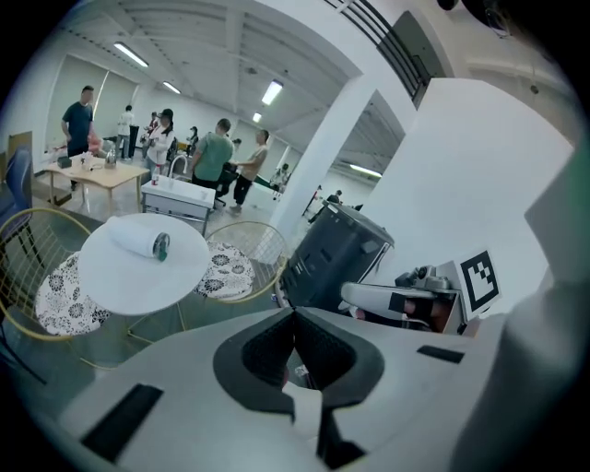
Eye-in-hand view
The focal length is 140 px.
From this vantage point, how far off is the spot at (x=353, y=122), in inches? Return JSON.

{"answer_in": 42}

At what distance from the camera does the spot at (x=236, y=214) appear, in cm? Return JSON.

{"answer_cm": 310}

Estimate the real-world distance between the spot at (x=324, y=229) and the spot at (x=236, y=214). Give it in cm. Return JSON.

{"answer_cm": 261}

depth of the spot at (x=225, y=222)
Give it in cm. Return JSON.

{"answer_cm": 260}

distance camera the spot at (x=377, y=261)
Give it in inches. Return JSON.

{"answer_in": 39}

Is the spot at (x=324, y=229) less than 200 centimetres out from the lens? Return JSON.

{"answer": true}

